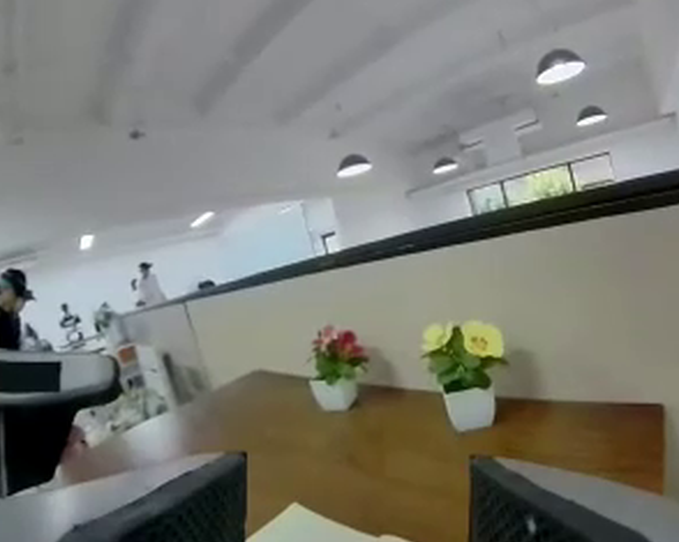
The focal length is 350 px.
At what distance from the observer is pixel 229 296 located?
107.8cm

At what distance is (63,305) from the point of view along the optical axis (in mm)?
4309

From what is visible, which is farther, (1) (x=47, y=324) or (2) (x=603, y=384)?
(1) (x=47, y=324)

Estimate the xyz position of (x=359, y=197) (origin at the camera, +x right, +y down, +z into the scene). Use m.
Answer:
(0.315, -1.192, 5.534)

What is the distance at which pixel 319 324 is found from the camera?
0.779 metres

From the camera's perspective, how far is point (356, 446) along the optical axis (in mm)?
481

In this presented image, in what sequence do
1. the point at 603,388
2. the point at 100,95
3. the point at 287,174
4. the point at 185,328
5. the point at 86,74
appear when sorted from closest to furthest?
the point at 603,388 < the point at 185,328 < the point at 86,74 < the point at 100,95 < the point at 287,174

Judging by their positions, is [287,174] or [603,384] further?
[287,174]

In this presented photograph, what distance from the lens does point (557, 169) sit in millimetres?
4532

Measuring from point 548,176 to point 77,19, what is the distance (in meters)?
5.945

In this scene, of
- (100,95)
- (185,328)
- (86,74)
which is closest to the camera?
(185,328)

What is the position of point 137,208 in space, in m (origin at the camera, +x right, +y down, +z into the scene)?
(-2.601, -0.819, 4.122)

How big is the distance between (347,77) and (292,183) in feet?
5.530

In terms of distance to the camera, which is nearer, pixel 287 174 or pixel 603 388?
pixel 603 388

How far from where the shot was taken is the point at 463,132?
213.40 inches

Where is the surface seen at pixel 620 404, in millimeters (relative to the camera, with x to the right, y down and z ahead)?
(368, 173, 363)

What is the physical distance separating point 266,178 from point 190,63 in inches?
74.40

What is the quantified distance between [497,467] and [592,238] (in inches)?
16.00

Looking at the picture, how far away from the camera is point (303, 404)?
0.685 m

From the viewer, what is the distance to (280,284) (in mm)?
861

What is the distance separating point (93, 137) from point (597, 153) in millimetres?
6713

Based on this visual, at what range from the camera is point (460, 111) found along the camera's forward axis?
512.4cm

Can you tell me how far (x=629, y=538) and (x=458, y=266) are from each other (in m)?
0.492
